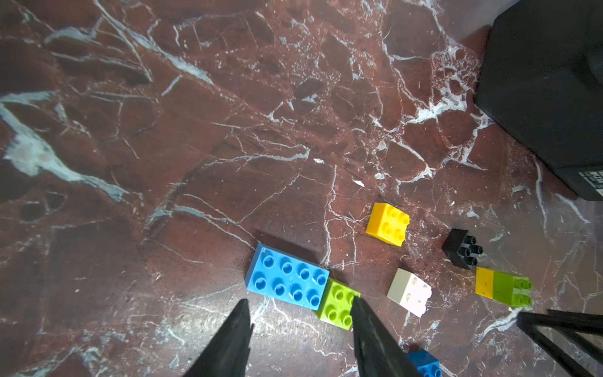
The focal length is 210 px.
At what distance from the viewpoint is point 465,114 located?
11.21 inches

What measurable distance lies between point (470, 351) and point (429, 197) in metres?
0.194

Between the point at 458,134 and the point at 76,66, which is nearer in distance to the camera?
the point at 76,66

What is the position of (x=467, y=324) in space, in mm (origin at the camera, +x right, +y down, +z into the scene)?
(214, 164, 268)

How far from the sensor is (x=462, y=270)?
10.61 inches

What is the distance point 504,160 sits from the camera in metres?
0.312

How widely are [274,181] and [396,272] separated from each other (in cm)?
16.6

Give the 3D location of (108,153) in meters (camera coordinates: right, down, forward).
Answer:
(-0.135, -0.023, 0.148)

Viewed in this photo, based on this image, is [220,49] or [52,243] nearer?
[52,243]

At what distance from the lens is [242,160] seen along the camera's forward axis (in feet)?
0.591

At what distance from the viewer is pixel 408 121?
24.8 centimetres

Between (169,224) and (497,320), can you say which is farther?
(497,320)

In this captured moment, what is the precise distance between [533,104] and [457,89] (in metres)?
0.081

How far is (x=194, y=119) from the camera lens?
6.64 inches

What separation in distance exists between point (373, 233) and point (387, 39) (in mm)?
208

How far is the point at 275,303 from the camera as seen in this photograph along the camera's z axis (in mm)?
184

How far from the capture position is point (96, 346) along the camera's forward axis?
0.462ft

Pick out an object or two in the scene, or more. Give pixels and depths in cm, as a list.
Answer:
- lime green brick (338, 308): 18.4 cm
- long blue brick (286, 281): 16.9 cm
